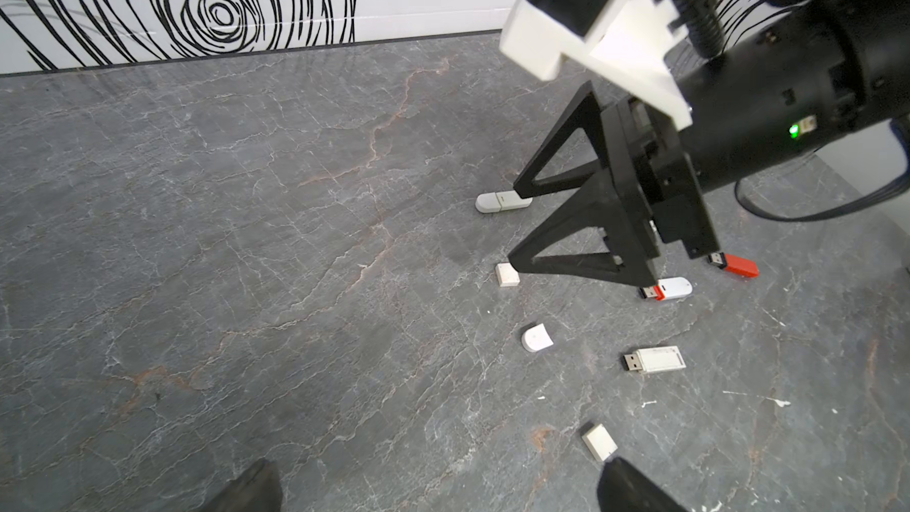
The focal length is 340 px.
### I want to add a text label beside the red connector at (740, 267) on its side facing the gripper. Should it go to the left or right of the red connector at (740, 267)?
Left.

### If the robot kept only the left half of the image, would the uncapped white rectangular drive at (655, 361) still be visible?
No.

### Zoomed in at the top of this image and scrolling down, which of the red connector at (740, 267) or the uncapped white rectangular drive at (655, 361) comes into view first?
The red connector.

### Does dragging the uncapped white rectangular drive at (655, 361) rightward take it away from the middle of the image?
Yes.

